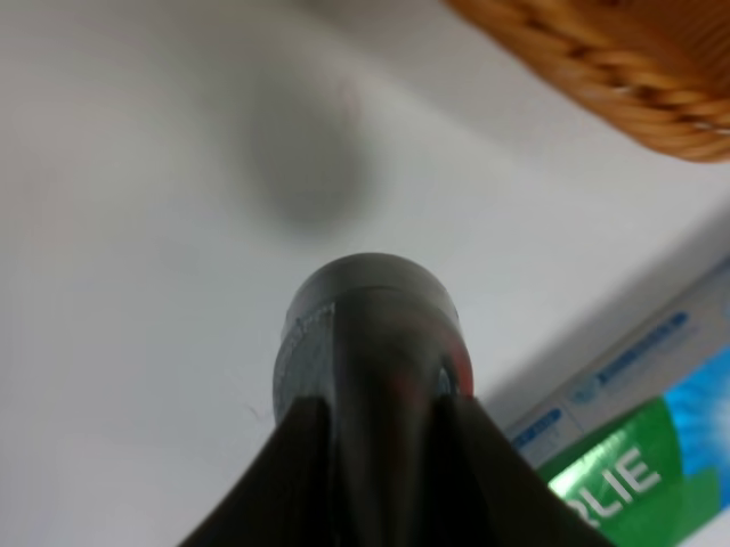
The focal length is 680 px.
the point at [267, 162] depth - 0.25 meters.
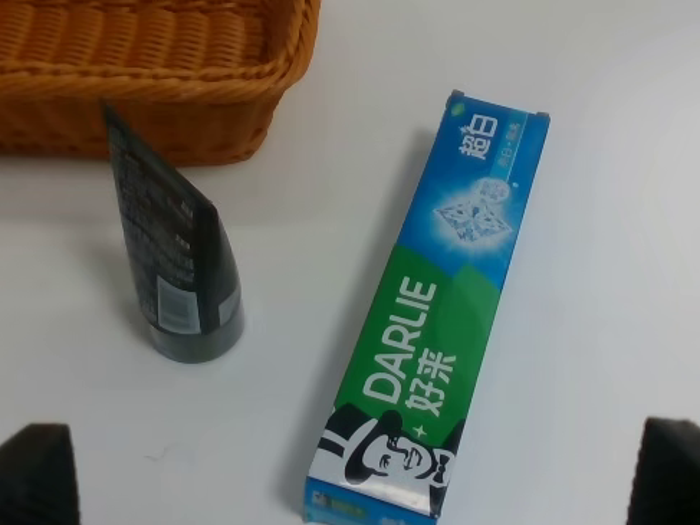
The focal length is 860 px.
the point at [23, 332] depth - 0.43 meters.
